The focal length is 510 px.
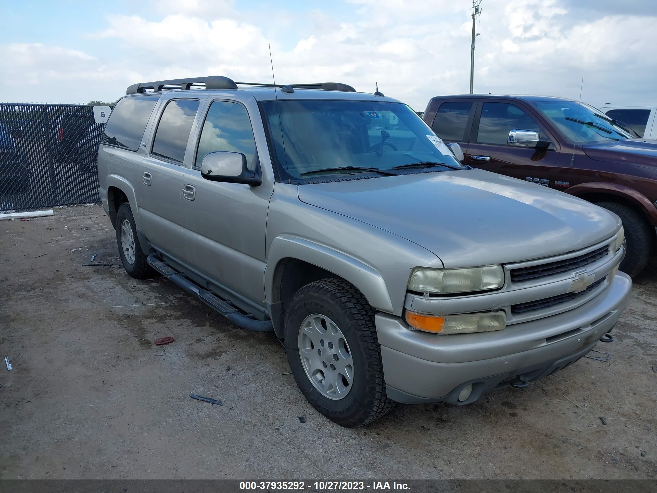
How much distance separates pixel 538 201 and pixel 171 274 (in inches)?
123

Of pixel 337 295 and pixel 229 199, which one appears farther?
pixel 229 199

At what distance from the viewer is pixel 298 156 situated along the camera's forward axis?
10.8 feet

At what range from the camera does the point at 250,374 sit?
364 centimetres

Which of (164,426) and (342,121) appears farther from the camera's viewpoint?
(342,121)

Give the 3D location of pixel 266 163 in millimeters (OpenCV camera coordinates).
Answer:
(-396, -524, 3258)

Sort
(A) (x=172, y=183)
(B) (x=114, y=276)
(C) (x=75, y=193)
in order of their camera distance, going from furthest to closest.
(C) (x=75, y=193) > (B) (x=114, y=276) > (A) (x=172, y=183)

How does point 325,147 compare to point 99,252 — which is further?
point 99,252

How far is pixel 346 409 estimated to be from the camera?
2.84m

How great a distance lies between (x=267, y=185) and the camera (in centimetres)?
321

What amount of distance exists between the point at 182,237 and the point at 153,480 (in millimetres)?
2067

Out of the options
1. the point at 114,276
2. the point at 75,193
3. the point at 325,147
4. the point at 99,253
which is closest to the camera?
the point at 325,147

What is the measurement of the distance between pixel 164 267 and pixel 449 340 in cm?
322

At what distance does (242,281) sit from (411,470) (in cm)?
163

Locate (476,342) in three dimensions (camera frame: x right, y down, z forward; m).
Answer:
(0.68, 0.44, 2.36)

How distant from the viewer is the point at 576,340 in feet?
8.75

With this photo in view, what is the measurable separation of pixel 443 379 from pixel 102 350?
2822mm

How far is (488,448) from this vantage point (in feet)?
9.23

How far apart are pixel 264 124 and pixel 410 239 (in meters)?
1.46

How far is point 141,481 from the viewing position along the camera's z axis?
2564 millimetres

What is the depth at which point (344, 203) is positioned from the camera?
2840 mm

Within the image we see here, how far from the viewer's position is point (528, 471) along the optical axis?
2.63m

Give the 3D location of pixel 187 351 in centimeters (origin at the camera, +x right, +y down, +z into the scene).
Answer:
(-110, 81, 400)
